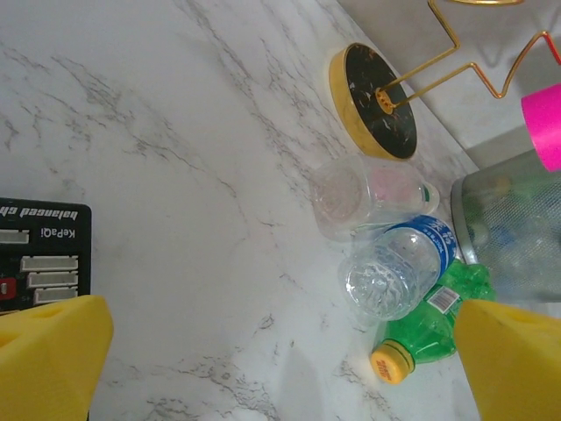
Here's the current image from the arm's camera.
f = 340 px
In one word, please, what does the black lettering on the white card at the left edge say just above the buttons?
KePaQi
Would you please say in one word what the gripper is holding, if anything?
Nothing
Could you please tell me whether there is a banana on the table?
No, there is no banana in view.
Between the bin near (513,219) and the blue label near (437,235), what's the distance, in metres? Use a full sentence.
The bin near (513,219) and the blue label near (437,235) are 0.214 metres apart.
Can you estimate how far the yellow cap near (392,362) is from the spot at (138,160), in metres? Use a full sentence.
The distance of the spot at (138,160) from the yellow cap near (392,362) is about 0.243 metres.
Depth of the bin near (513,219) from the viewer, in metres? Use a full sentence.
The photo places the bin near (513,219) at a depth of 0.448 metres.
